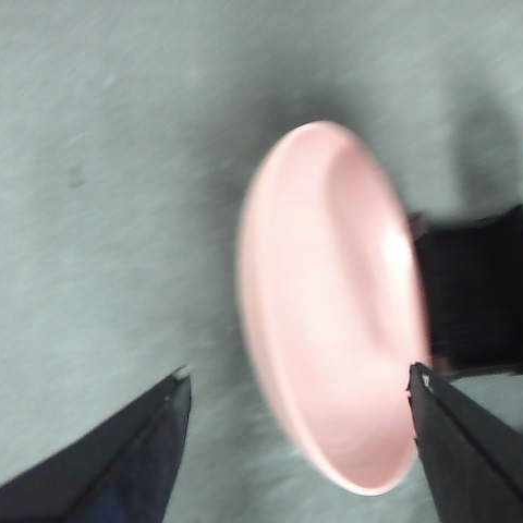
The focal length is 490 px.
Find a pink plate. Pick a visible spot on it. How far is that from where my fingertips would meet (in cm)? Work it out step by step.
Where the fingertips would meet: at (306, 381), depth: about 12.3 cm
Pink plate: at (326, 299), depth: about 29.9 cm
Ahead = object depth - fingertip depth = 29.9 - 12.3 = 17.6 cm
Right of the fingertips: about 1.3 cm
Down from the fingertips: about -0.7 cm
Straight-line distance = sqrt(ahead^2 + right^2 + down^2) = sqrt(17.6^2 + 1.3^2 + (-0.7)^2) = 17.7 cm
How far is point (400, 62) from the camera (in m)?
0.415
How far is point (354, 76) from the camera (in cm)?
40.9
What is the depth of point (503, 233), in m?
0.358
